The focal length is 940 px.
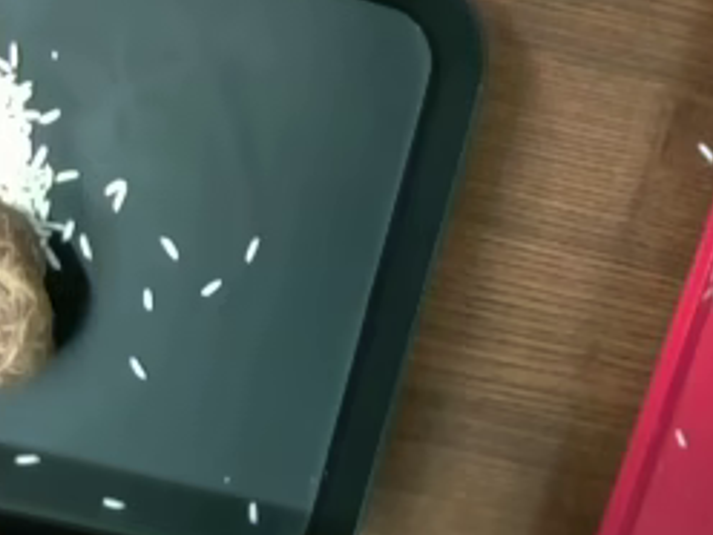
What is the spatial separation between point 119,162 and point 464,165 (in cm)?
9.3

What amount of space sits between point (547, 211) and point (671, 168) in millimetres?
39

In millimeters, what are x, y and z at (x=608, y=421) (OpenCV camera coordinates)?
(76, 46, 277)

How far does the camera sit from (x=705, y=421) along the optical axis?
0.898 ft

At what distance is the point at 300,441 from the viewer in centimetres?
27.6

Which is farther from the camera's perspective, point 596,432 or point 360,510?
point 596,432

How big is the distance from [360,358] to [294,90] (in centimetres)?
7.7

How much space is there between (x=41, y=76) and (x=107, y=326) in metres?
0.07

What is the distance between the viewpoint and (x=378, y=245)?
266mm

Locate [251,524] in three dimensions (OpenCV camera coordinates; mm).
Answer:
(-30, 75, 280)

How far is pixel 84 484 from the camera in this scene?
27.7cm

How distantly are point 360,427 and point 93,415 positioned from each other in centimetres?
7.5

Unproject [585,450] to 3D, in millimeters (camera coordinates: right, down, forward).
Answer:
(70, 55, 279)

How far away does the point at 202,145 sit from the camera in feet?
0.85

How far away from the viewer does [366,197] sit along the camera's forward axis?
0.26 m

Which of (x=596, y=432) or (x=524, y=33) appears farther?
(x=596, y=432)

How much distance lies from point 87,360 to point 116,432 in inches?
0.87

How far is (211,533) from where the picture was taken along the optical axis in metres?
0.28

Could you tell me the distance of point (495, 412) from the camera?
277 mm

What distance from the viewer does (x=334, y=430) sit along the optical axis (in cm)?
27.4
